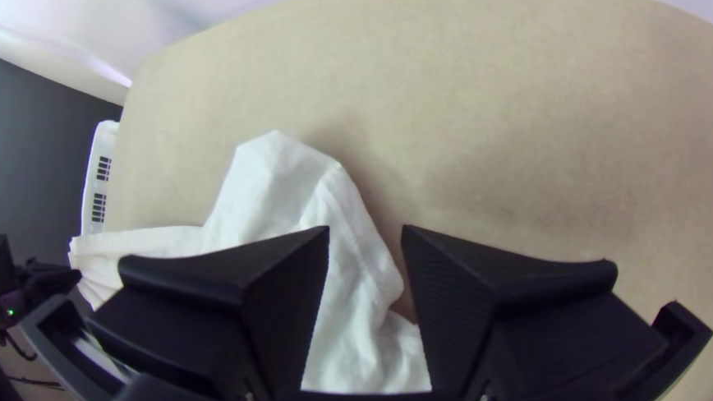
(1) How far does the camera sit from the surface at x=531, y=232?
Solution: 0.117 metres
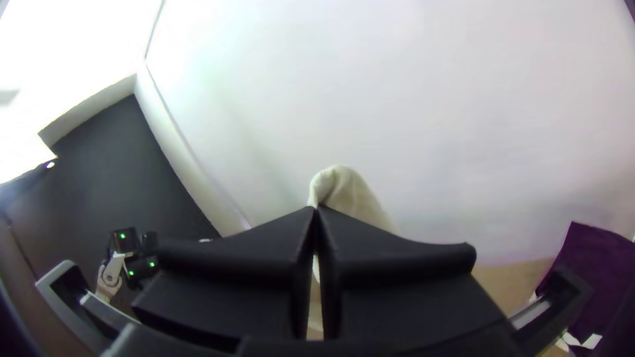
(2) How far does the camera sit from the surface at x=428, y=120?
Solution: 0.431 metres
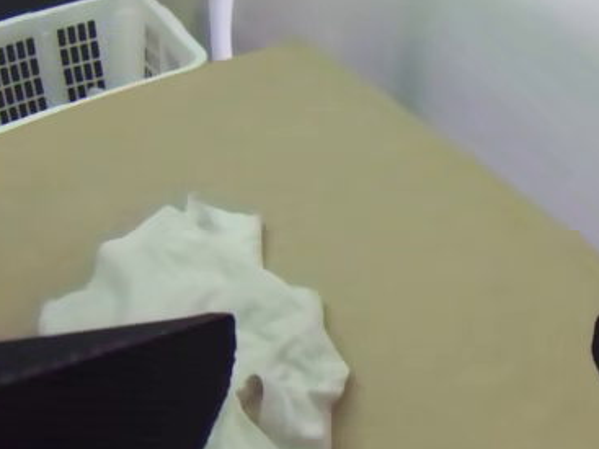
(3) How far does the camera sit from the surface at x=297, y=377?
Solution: 0.368 metres
